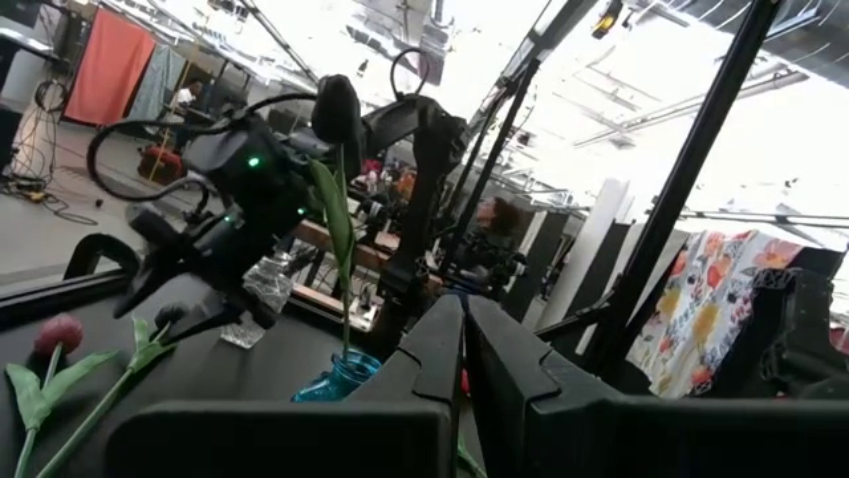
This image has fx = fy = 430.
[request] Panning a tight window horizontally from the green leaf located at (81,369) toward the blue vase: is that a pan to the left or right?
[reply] right
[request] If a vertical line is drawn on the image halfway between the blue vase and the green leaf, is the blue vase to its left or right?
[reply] right
